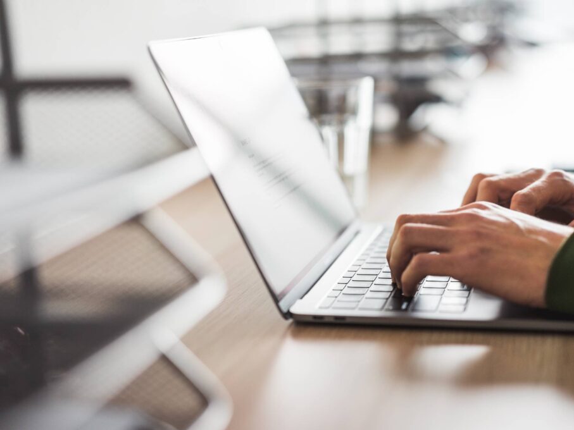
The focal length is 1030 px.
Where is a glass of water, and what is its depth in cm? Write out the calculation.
Position in the image: (344, 126)
Edges: (331, 79), (363, 205)
Span in pixels = sqrt((363 - 331)^2 + (205 - 79)^2) = 130 px
Real span ≈ 12.8 cm
Depth = focal length * real span / span in pixels = 1030 * 12.8 / 130 = 101.4 cm
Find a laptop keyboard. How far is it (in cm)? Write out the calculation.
Position in the image: (385, 294)
Edges: (338, 281), (469, 296)
Span in pixels = sqrt((469 - 338)^2 + (296 - 281)^2) = 132 px
Real span ≈ 9.0 cm
Depth = focal length * real span / span in pixels = 1030 * 9.0 / 132 = 70.2 cm
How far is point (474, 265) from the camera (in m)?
0.671
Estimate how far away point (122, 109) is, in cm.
103.9
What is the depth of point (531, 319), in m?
0.653
